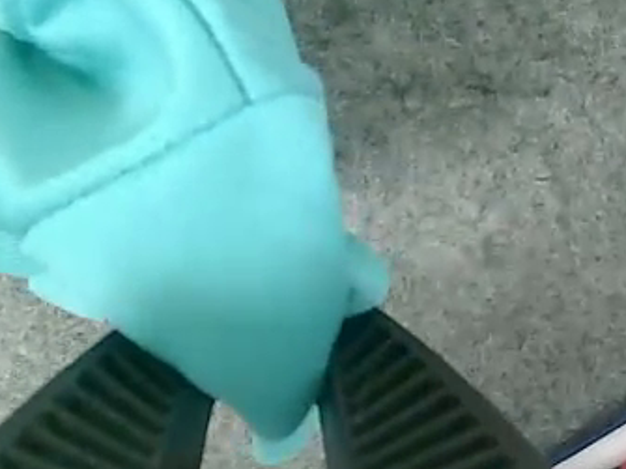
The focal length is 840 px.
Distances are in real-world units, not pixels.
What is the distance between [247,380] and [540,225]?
0.156 meters

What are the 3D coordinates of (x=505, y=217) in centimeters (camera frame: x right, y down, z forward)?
(5.8, -0.5, 25.3)

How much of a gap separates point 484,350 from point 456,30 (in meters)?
0.099

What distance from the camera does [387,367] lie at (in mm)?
114

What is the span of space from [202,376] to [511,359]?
0.167m

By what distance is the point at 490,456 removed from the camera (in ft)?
0.313

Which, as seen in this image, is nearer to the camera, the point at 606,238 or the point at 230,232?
the point at 230,232

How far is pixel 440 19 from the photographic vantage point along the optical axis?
0.769 feet

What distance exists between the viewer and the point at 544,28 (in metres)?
0.237

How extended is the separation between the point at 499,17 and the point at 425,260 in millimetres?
75

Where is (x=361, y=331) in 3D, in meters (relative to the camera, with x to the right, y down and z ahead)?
(0.007, 0.014, 0.123)

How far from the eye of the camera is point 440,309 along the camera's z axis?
10.23 inches

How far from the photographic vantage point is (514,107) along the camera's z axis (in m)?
0.243

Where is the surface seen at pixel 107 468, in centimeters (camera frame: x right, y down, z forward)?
(-2.2, 2.5, 9.5)

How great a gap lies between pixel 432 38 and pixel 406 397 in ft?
0.495

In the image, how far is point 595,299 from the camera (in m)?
0.263

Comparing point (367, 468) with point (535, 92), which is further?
point (535, 92)

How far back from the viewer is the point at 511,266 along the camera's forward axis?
257 mm

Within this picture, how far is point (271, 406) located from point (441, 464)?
0.035 meters

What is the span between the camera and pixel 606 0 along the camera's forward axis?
0.236 m
